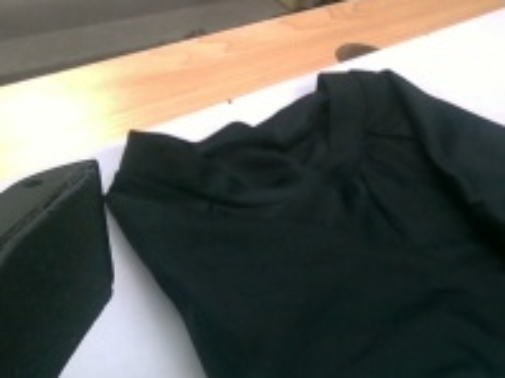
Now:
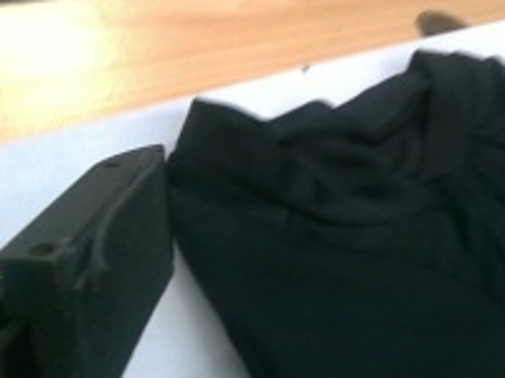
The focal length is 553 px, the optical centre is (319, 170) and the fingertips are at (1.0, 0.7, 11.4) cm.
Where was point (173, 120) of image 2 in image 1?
[120, 149]
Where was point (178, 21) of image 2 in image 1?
[131, 81]
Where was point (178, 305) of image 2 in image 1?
[125, 274]
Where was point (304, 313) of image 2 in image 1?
[211, 259]
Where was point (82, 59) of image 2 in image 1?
[58, 119]
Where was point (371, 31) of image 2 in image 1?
[296, 66]
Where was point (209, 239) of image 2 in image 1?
[144, 222]
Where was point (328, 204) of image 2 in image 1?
[241, 193]
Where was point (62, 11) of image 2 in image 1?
[37, 87]
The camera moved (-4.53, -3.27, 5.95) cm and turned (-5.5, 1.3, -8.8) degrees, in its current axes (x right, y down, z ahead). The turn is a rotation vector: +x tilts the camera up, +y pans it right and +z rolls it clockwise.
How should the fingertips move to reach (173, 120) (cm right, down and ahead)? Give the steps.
In image 1: (120, 149)
Lens distortion: small
With the camera's turn undone = (120, 149) rotated by (5.5, -1.3, 8.8) degrees = (113, 63)
Disparity in x = 113 − 173 = -60 px
Pixels from centre = 113 − 319 = -206 px
Depth = (focal length × move right − pixels from centre × move ahead) ÷ disparity = (553 × (-4.53) − (-206) × 5.95) ÷ (-60) = (-2505.09 − (-1225.7)) ÷ (-60) = -1279.39 ÷ (-60) = 21.3 cm
Right of the camera = (x − centre x) × depth ÷ focal length = (173 − 319) × 21.3 ÷ 553 = -5.6 cm
Down from the camera = (y − centre y) × depth ÷ focal length = (120 − 170) × 21.3 ÷ 553 = -1.9 cm
From the fingertips = (right, down, depth) − fingertips = (-5.6, -1.9, 21.3) − (1.0, 0.7, 11.4) = (-6.6, -2.6, 9.9) cm
Between the fingers? no
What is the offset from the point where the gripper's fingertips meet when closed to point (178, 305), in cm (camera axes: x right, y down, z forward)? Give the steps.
In image 1: (125, 274)
Lens distortion: small
With the camera's turn undone = (125, 274) rotated by (5.5, -1.3, 8.8) degrees = (103, 189)
Disparity in y = 189 − 305 = -116 px
Pixels from centre = 189 − 170 = 19 px
Depth = (focal length × move down − pixels from centre × move ahead) ÷ disparity = (553 × (-3.27) − 19 × 5.95) ÷ (-116) = (-1808.31 − 113.05) ÷ (-116) = -1921.36 ÷ (-116) = 16.6 cm
Right of the camera = (x − centre x) × depth ÷ focal length = (178 − 319) × 16.6 ÷ 553 = -4.2 cm
Down from the camera = (y − centre y) × depth ÷ focal length = (305 − 170) × 16.6 ÷ 553 = 4.1 cm
From the fingertips = (right, down, depth) − fingertips = (-4.2, 4.1, 16.6) − (1.0, 0.7, 11.4) = (-5.2, 3.4, 5.2) cm
Between the fingers? no
